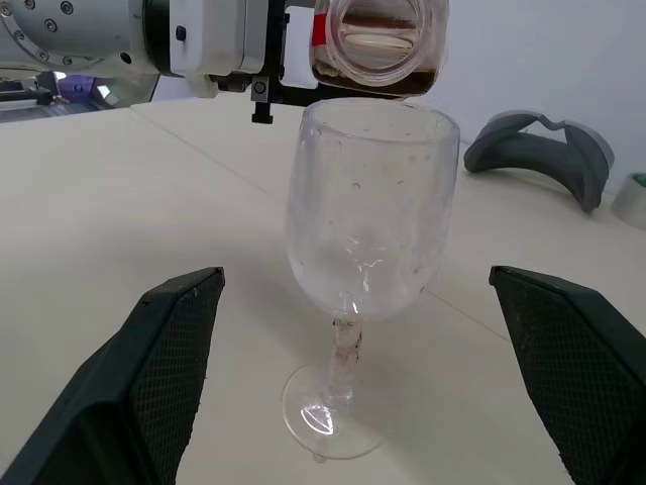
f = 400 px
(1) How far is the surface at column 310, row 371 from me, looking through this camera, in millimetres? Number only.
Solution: 272
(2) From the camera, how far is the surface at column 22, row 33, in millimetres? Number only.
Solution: 207
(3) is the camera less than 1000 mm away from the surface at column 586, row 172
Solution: yes
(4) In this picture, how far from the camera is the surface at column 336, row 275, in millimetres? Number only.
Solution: 164
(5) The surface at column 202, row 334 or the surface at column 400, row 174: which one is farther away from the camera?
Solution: surface at column 400, row 174
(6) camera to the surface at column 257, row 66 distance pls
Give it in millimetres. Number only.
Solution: 191
